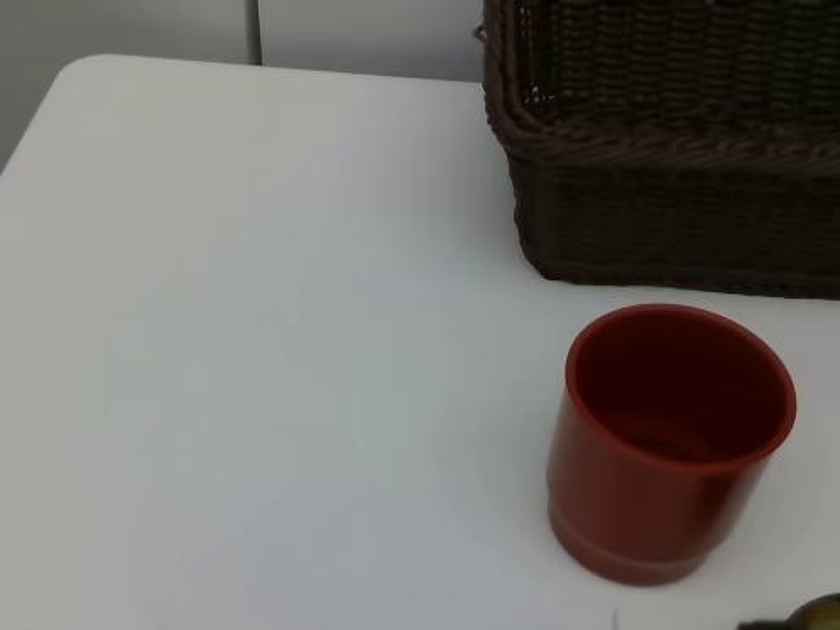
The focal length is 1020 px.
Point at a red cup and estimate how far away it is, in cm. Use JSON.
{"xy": [676, 414], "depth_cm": 42.7}
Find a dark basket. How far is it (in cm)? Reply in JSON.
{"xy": [695, 142], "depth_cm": 43.4}
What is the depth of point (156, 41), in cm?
64.9
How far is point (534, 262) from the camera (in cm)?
51.8
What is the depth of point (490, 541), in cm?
42.2
